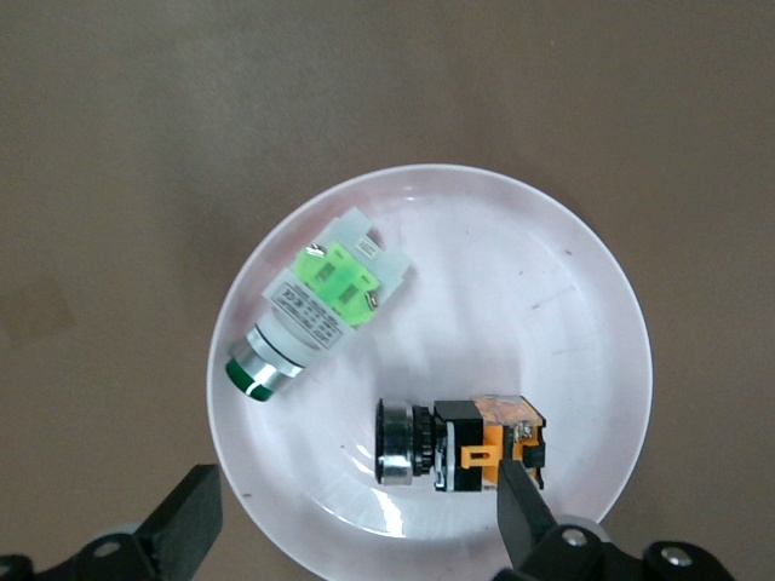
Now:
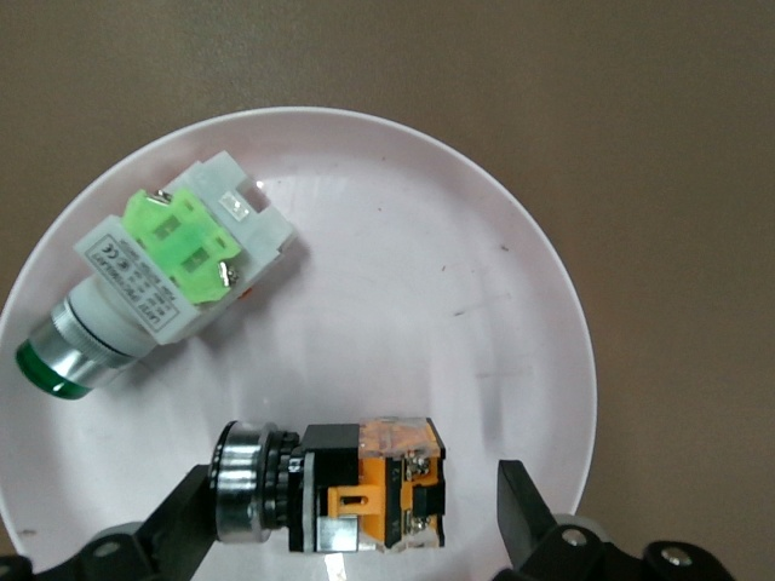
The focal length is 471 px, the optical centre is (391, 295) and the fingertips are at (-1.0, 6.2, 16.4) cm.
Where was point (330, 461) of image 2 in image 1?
[463, 428]
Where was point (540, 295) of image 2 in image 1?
[600, 287]
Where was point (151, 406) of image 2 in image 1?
[310, 399]
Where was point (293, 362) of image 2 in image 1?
[413, 356]
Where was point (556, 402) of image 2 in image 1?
[618, 368]
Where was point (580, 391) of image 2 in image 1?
[637, 359]
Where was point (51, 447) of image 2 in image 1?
[247, 435]
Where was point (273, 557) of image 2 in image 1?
[417, 495]
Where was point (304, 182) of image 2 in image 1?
[407, 217]
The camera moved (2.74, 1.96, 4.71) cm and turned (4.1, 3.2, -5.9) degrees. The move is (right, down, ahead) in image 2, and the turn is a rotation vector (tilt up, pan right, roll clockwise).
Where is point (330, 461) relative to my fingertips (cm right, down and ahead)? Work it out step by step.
Match in image 1: (463, 428)
Lens distortion: small
Corrected for the turn = (463, 428) rotated by (-4.1, -3.2, 5.9) degrees = (422, 470)
Shift in x = 422 - 330 = 92 px
Pixels from centre = 422 - 391 = 31 px
Depth = (focal length × move right - pixels from centre × move ahead) / shift = (471 × 2.74 - 31 × 4.71) / 92 = (1290.54 - 146.01) / 92 = 1144.53 / 92 = 12.4 cm
Right of the camera = (x - centre x) × depth / focal length = (330 - 391) × 12.4 / 471 = -1.6 cm
Down from the camera = (y - centre y) × depth / focal length = (461 - 295) × 12.4 / 471 = 4.4 cm
Offset = (right, down, depth) - fingertips = (-1.6, 4.4, 12.4) - (-1.0, 6.2, 16.4) = (-0.6, -1.8, -4.0) cm
Between the fingers? no
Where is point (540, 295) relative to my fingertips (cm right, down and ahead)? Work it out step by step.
Match in image 1: (600, 287)
Lens distortion: small
Corrected for the turn = (600, 287) rotated by (-4.1, -3.2, 5.9) degrees = (568, 340)
Shift in y = 340 - 295 = 45 px
Pixels from centre = 340 - 295 = 45 px
Depth = (focal length × move down - pixels from centre × move ahead) / shift = (471 × 1.96 - 45 × 4.71) / 45 = (923.16 - 211.95) / 45 = 711.21 / 45 = 15.8 cm
Right of the camera = (x - centre x) × depth / focal length = (540 - 391) × 15.8 / 471 = 5.0 cm
Down from the camera = (y - centre y) × depth / focal length = (295 - 295) × 15.8 / 471 = 0.0 cm
Offset = (right, down, depth) - fingertips = (5.0, 0.0, 15.8) - (-1.0, 6.2, 16.4) = (6.0, -6.2, -0.6) cm
Between the fingers? no
